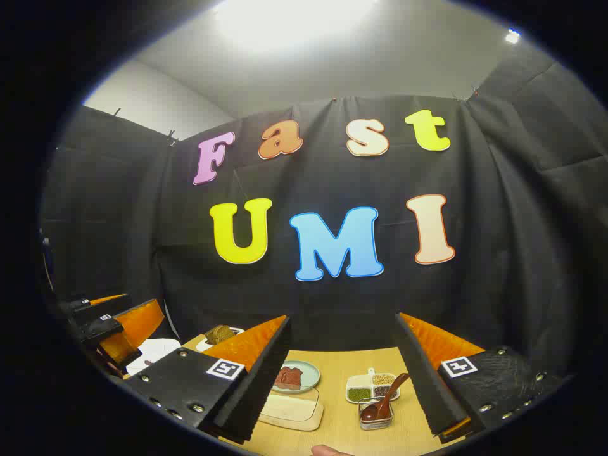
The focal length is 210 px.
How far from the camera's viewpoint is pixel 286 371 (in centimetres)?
53.0

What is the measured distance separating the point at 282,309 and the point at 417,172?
865 millimetres

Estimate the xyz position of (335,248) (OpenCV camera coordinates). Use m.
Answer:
(0.121, 0.089, 0.761)

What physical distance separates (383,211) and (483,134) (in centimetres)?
75.3

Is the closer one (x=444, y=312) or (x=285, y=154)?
(x=444, y=312)

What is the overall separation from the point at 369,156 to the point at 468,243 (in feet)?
1.963

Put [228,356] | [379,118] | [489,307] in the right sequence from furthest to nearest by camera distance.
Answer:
[379,118], [489,307], [228,356]

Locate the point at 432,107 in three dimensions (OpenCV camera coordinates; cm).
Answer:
(65.3, -77.1, 75.3)

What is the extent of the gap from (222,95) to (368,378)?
116.05 inches

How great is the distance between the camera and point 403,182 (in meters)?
0.734

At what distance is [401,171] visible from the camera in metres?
0.744

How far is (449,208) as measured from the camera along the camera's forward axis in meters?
0.663

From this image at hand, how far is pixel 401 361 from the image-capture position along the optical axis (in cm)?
48.5

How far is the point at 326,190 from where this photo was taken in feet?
2.631

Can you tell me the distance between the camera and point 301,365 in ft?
1.866

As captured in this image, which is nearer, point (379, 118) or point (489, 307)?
point (489, 307)

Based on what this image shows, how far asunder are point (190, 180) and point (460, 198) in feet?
4.228

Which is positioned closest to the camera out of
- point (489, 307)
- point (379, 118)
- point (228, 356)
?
point (228, 356)

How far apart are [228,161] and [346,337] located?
1057 millimetres

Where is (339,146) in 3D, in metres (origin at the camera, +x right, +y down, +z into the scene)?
(0.145, -0.411, 0.824)

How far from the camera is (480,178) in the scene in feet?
1.996

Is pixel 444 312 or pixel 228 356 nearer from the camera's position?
pixel 228 356

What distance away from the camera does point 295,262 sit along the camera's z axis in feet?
2.585
